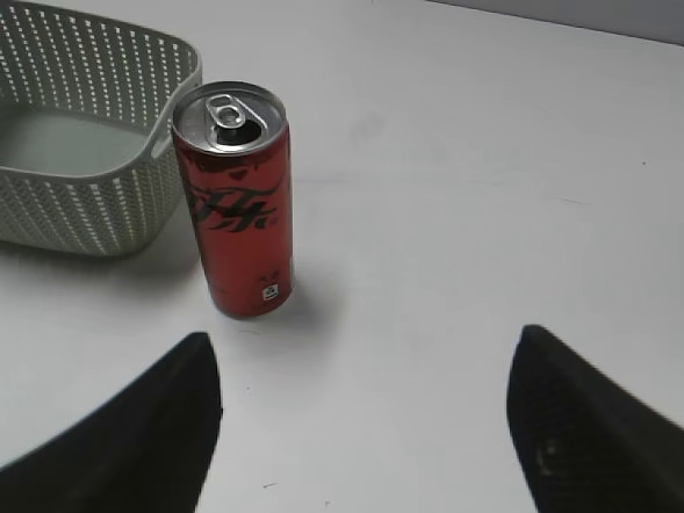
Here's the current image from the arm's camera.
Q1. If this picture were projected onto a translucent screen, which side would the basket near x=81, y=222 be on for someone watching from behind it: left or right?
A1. Right.

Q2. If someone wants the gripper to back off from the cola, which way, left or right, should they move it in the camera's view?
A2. Right.

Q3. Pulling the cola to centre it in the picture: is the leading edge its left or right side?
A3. Right.

